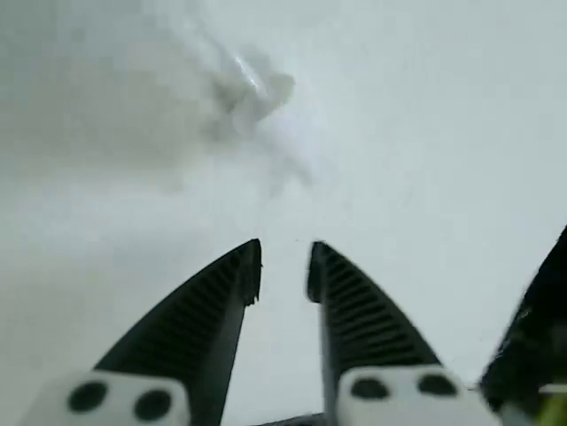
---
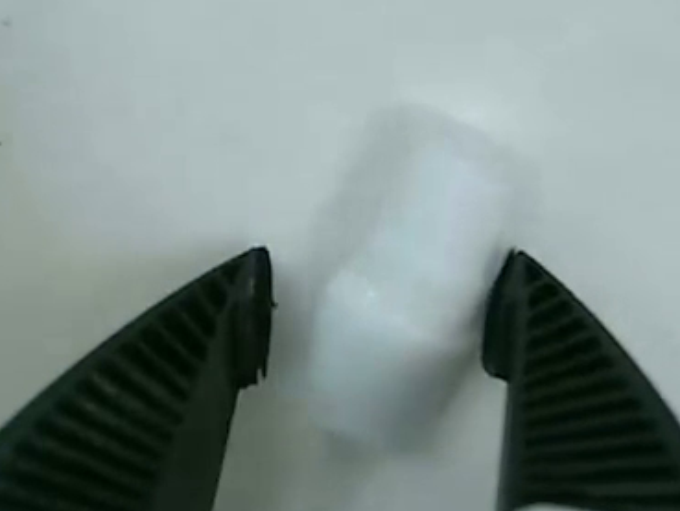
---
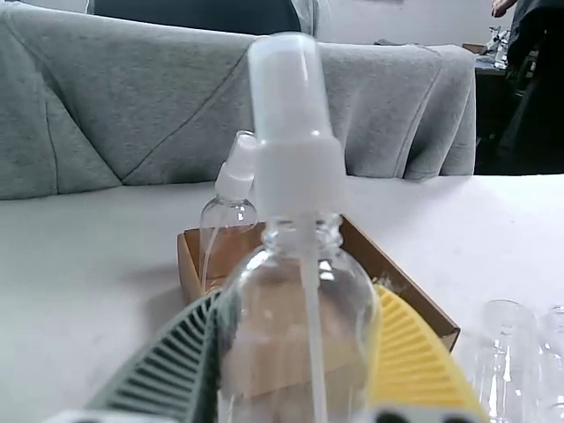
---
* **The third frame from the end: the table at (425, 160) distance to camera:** 8 inches
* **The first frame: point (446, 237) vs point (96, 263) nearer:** Point (96, 263)
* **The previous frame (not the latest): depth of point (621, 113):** 5 inches
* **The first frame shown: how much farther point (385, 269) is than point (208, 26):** 3 inches
